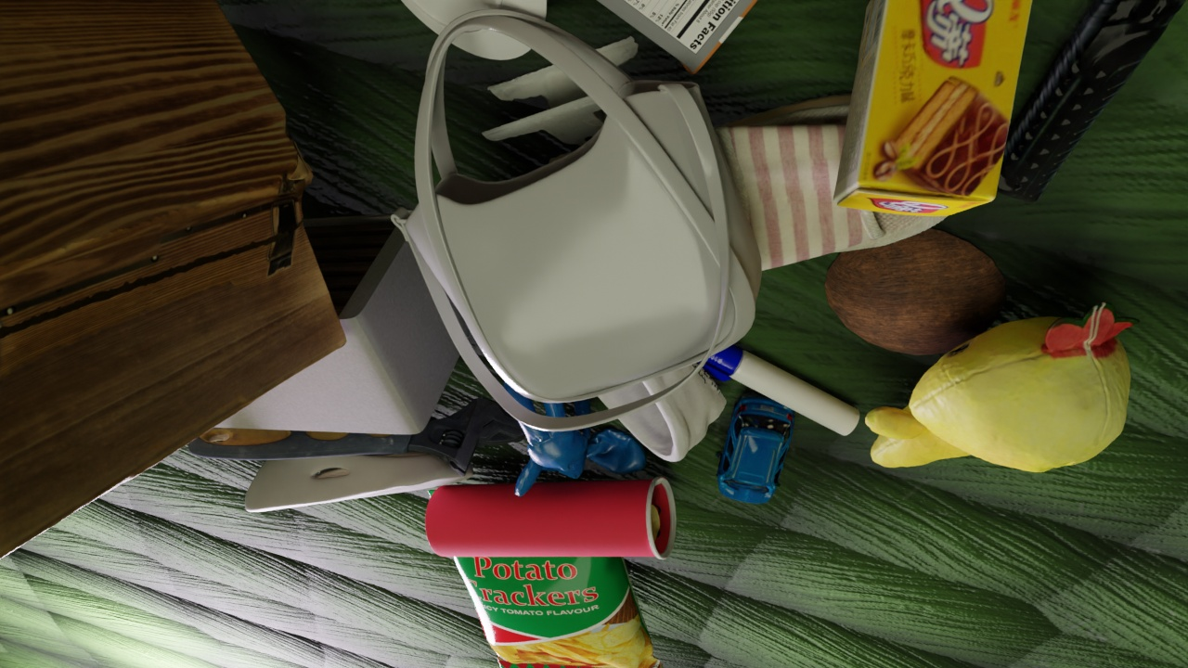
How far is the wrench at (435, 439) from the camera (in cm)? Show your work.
Opposite edges: (194, 454), (505, 412)
Actual size parallel to the image plane ≈ 26.4 cm
Apparent size = √((505 - 194)² + (454 - 412)²) = 314 px
Focal length ≈ 850 px
Depth = focal length · actual size / apparent size = 850 · 26.4 / 314 = 71.5 cm
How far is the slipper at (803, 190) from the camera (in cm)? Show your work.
Opposite edges: (767, 268), (928, 217)
Actual size parallel to the image plane ≈ 10.2 cm
Apparent size = √((928 - 767)² + (268 - 217)²) = 169 px
Depth = focal length · actual size / apparent size = 850 · 10.2 / 169 = 51.3 cm
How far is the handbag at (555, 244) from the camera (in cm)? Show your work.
Opposite edges: (539, 15), (541, 430)
Actual size parallel to the image plane ≈ 23.2 cm
Apparent size = √((541 - 539)² + (430 - 15)²) = 415 px
Depth = focal length · actual size / apparent size = 850 · 23.2 / 415 = 47.5 cm
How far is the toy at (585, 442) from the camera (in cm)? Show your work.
Opposite edges: (506, 386), (645, 465)
Actual size parallel to the image plane ≈ 13.4 cm
Apparent size = √((645 - 506)² + (465 - 386)²) = 160 px
Depth = focal length · actual size / apparent size = 850 · 13.4 / 160 = 71.2 cm
